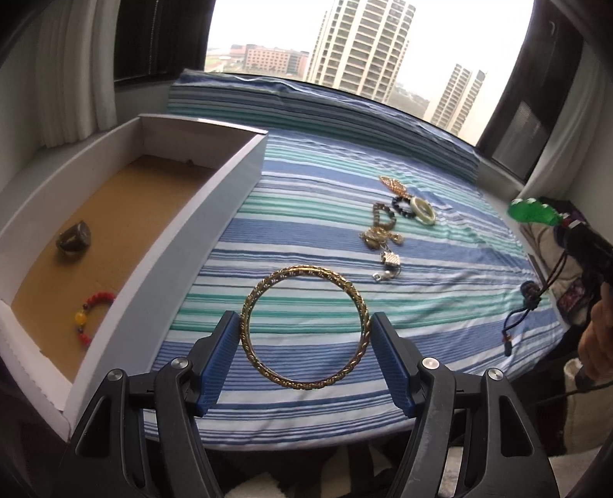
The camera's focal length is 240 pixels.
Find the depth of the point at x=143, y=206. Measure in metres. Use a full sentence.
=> Along the camera's viewing axis, the point at x=143, y=206 is 0.329 m out.
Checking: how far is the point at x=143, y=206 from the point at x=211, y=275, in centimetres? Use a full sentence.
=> The distance separating the point at x=143, y=206 and the point at x=211, y=275 is roughly 18.8 cm.
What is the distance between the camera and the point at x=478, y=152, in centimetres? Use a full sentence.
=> The point at x=478, y=152 lies at roughly 86.4 cm from the camera.
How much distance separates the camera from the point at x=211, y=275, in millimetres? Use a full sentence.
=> From the lens, the point at x=211, y=275 is about 289 mm away.
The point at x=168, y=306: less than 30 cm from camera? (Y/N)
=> Y.
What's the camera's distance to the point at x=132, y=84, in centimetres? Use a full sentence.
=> The distance from the camera to the point at x=132, y=84 is 51.5 cm.
